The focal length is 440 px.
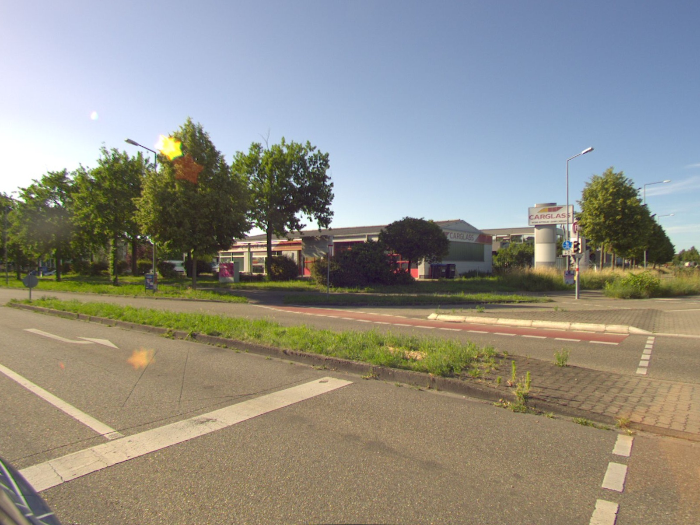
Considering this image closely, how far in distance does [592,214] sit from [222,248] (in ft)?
84.3

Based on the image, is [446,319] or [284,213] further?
[284,213]

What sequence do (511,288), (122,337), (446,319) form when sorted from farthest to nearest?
(511,288) → (446,319) → (122,337)

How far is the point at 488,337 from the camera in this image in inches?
396

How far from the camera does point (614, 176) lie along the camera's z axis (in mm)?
31619

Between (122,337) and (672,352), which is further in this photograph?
(122,337)

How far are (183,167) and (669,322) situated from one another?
23.7 metres

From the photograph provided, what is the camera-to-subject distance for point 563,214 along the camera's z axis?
3366 cm

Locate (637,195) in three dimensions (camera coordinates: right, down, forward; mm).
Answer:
(20551, -4654, 30933)

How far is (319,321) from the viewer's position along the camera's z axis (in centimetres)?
1360

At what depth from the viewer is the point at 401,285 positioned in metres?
28.2

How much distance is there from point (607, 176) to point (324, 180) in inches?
800

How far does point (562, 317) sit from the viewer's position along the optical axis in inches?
504

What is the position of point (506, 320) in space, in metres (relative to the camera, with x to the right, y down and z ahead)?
(4.58, 1.64, 12.71)

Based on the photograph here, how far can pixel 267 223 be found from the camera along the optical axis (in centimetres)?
3651

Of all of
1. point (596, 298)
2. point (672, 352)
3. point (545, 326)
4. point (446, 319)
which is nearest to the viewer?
point (672, 352)

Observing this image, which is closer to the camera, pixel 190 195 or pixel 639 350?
pixel 639 350

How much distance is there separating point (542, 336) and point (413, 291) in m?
16.1

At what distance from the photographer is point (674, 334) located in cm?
1013

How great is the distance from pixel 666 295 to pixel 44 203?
149ft

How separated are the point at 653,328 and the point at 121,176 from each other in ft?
101

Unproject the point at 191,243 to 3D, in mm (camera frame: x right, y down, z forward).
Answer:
(-8441, -985, 23398)

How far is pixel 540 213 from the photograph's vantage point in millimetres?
34545
